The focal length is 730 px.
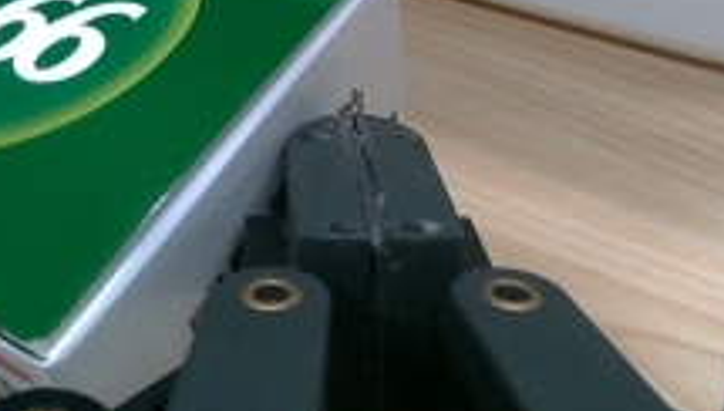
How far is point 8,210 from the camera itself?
0.291 ft

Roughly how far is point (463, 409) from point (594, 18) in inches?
6.14

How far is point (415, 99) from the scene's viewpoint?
198 mm

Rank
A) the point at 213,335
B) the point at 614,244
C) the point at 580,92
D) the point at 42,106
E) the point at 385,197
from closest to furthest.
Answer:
the point at 213,335 < the point at 385,197 < the point at 42,106 < the point at 614,244 < the point at 580,92

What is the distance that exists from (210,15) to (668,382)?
0.345 ft

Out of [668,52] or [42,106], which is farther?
[668,52]

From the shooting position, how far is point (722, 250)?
16.1cm

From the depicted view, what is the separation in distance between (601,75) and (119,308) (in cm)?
15.9

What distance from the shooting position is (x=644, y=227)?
16.6cm

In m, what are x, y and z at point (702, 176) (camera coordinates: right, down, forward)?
(0.077, -0.007, 0.175)

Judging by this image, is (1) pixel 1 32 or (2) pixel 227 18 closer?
(2) pixel 227 18

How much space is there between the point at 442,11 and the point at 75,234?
16.2 centimetres

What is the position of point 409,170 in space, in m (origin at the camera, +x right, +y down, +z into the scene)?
(0.006, -0.005, 0.092)

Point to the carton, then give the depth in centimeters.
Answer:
(15, 89), 11.2 centimeters

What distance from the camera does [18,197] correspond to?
80 millimetres

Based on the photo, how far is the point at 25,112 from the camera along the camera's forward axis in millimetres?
106

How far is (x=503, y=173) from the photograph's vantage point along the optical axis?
0.178 m

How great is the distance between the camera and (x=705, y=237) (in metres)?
0.164
